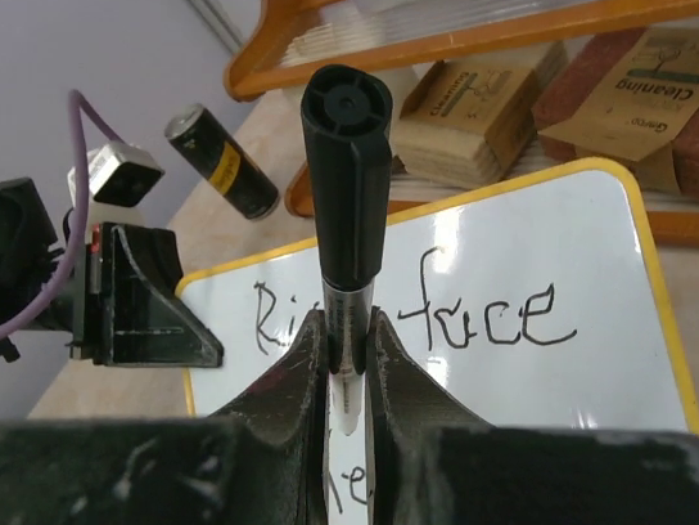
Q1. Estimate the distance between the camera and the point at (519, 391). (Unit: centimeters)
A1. 24.5 centimetres.

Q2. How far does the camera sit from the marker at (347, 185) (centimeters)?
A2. 7.6 centimetres.

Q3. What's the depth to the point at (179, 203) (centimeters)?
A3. 81.4 centimetres.

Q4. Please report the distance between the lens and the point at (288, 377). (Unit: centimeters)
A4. 9.9 centimetres.

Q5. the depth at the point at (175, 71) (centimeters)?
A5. 78.3 centimetres.

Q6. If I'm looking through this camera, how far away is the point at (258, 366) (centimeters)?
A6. 32.4 centimetres.

